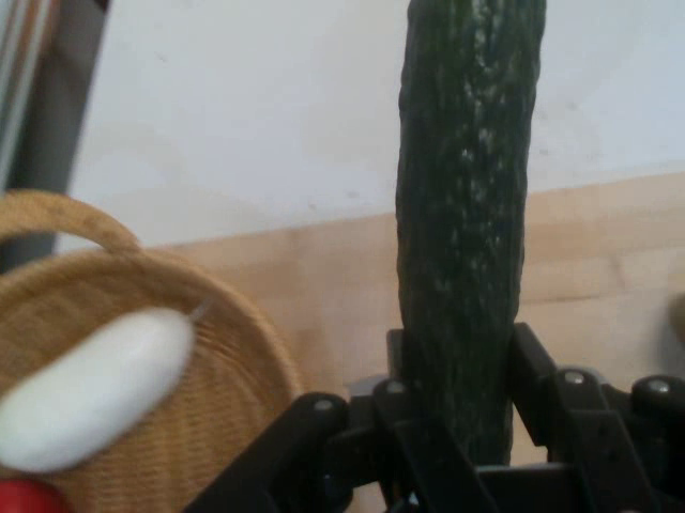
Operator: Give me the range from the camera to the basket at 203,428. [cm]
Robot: 39.3 centimeters.
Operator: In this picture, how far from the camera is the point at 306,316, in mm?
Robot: 406 millimeters.
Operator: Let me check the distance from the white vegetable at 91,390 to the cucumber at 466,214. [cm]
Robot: 27.6 centimeters.
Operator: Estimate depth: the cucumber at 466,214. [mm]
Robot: 152 millimeters.
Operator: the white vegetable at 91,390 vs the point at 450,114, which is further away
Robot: The white vegetable at 91,390.
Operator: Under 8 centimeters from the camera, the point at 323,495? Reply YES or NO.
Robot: NO.
